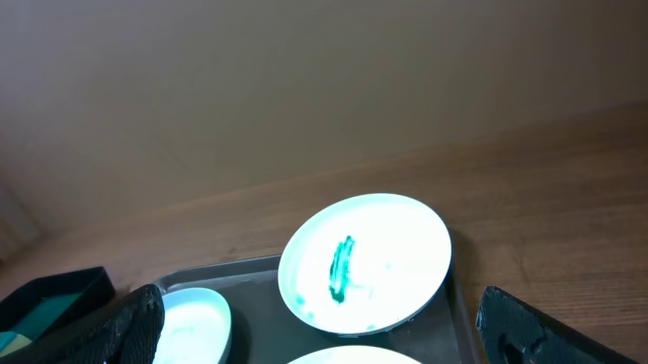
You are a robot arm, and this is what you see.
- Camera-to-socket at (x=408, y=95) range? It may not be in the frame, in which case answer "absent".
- absent
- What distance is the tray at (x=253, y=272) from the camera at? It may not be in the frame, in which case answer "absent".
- Looks like 42.9 centimeters.
